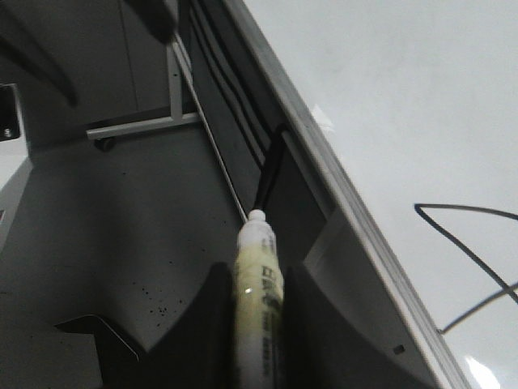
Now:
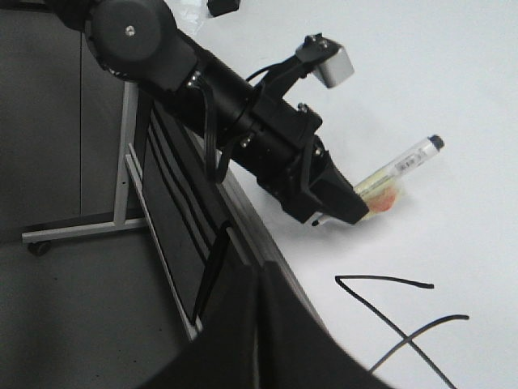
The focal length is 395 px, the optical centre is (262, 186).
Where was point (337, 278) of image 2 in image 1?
[417, 206]
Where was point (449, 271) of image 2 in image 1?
out of view
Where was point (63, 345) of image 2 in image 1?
[137, 234]
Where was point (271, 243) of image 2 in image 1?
[334, 159]
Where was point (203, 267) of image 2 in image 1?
[259, 172]
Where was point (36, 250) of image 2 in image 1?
[102, 146]
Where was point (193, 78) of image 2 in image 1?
moved
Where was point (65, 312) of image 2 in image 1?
[136, 204]
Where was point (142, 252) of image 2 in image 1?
[202, 147]
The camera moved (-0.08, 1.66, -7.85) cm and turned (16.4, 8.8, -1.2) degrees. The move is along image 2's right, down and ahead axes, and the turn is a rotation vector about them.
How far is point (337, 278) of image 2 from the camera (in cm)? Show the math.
Same point in image 1: (417, 206)
Lens distortion: small
With the camera's turn undone = (417, 206) rotated by (-16.4, -8.8, 1.2) degrees = (355, 323)
Parallax in y = 323 - 278 = 45 px
Pixels from centre = 323 - 186 = 137 px
Depth = (focal length * move down - pixels from centre * move ahead) / parallax = (395 * 1.66 - 137 * (-7.85)) / 45 = (655.7 - (-1075.45)) / 45 = 1731.15 / 45 = 38.5 cm
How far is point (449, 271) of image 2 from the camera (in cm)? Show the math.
Same point in image 1: out of view, so can't triangulate
Estimated depth ≈ 34.5 cm
